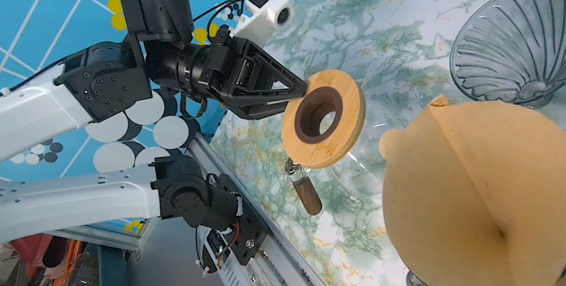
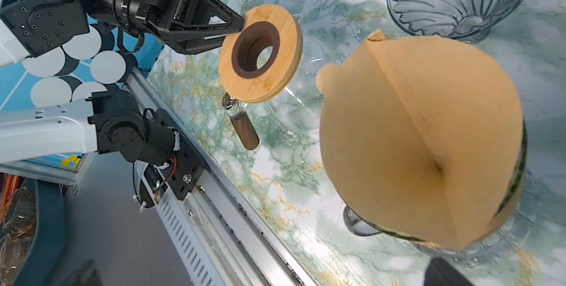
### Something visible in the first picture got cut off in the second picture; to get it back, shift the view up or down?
up

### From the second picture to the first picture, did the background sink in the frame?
yes

